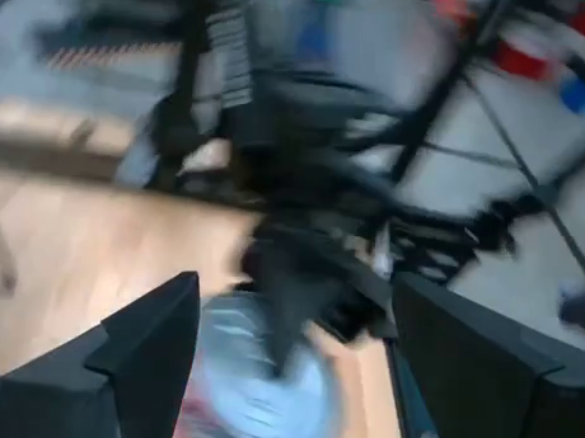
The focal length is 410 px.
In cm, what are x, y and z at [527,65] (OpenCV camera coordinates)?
(189.2, -124.8, 351.2)

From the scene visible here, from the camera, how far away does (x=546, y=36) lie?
11.081 feet

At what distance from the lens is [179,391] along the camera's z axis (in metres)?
0.087

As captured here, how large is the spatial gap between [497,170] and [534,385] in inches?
114.74

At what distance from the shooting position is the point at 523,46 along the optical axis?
3.430 metres

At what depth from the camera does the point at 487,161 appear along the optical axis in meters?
2.734

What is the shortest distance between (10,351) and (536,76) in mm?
4102

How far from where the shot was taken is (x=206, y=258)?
0.622 meters

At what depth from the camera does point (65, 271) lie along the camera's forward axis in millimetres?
537

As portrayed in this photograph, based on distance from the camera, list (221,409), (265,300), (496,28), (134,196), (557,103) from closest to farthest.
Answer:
(221,409) → (265,300) → (496,28) → (134,196) → (557,103)

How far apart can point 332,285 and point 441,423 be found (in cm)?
14.9

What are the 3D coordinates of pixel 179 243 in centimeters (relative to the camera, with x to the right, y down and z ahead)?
(-17.6, 3.8, 62.6)

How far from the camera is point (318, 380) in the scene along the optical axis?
204 millimetres

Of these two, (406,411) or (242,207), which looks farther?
(242,207)

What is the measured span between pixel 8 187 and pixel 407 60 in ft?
9.750

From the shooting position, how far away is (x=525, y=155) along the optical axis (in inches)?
112.99

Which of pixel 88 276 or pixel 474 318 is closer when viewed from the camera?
pixel 474 318
